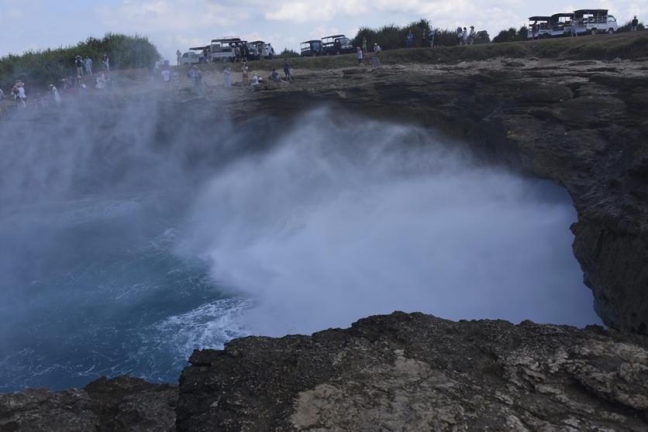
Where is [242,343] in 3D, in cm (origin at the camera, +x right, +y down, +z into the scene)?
(-78, 122, 522)

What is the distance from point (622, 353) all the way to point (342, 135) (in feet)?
55.5

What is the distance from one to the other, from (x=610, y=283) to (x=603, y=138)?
14.3 ft

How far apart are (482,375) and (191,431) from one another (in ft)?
7.93

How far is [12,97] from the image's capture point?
22859 mm

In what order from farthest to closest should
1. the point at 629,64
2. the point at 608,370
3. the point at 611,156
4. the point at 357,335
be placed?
the point at 629,64 > the point at 611,156 > the point at 357,335 > the point at 608,370

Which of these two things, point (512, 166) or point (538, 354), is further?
point (512, 166)

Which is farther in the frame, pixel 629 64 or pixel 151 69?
pixel 151 69

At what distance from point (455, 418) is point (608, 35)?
22.6 metres

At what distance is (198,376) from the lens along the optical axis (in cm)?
490

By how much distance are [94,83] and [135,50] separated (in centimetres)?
531

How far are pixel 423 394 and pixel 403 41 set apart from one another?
28.2 metres

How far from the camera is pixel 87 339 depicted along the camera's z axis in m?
12.0

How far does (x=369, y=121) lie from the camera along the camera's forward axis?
2002cm

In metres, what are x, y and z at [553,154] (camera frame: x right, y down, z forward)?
(5.25, -1.41, 12.50)

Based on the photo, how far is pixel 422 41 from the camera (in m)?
28.3

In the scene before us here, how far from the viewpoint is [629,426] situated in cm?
395

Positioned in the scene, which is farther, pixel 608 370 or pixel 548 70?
pixel 548 70

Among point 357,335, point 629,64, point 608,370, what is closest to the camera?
point 608,370

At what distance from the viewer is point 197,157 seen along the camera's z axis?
22828mm

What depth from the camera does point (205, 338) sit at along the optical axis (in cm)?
1179

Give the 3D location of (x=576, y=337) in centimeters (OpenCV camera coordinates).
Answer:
(228, 110, 494)

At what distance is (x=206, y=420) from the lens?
432 cm
